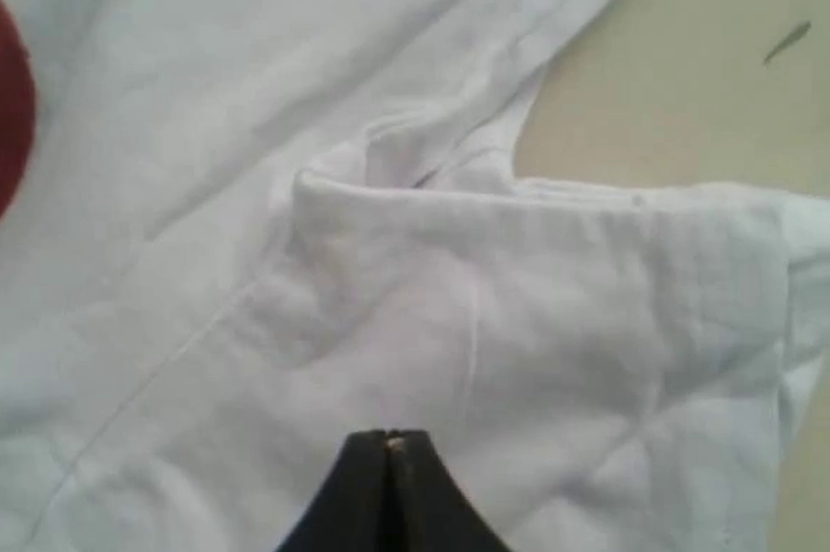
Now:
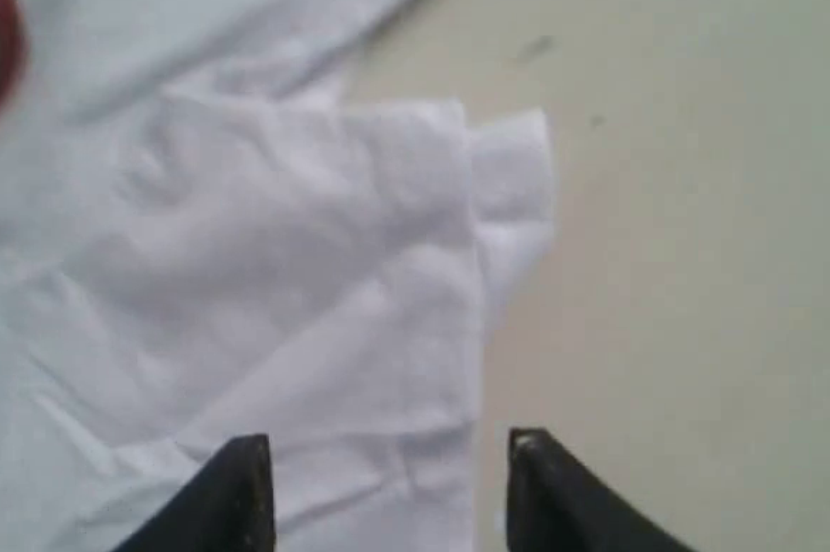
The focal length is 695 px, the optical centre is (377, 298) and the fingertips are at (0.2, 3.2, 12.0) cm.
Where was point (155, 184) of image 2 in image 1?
[300, 323]
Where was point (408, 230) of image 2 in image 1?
[694, 375]
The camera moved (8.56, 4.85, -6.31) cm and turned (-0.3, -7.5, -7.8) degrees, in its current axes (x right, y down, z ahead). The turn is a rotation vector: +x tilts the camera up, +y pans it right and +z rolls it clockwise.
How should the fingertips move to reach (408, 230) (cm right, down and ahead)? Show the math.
Match in image 1: (694, 375)
Lens distortion: small
Corrected for the turn = (694, 375) rotated by (0.3, 7.5, 7.8) degrees = (796, 428)
Parallax in x = 796 - 408 = 388 px
Pixels from centre = 796 - 377 = 419 px
Depth = (focal length * move right - pixels from centre * move ahead) / parallax = (695 * 8.56 - 419 * (-6.31)) / 388 = (5949.2 - (-2643.89)) / 388 = 8593.09 / 388 = 22.1 cm
Right of the camera = (x - centre x) * depth / focal length = (408 - 377) * 22.1 / 695 = 1.0 cm
Down from the camera = (y - centre y) * depth / focal length = (230 - 298) * 22.1 / 695 = -2.2 cm
Offset = (right, down, depth) - fingertips = (1.0, -2.2, 22.1) - (0.2, 3.2, 12.0) = (0.8, -5.4, 10.1) cm
Between the fingers? no
